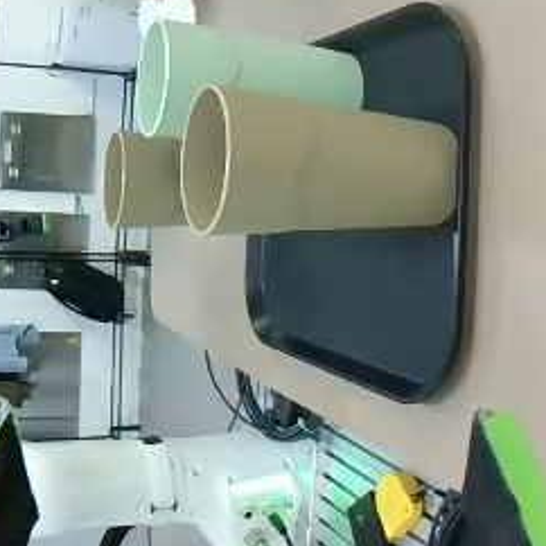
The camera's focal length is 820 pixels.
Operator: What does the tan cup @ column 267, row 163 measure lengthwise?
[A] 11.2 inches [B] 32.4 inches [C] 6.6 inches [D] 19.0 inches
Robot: C
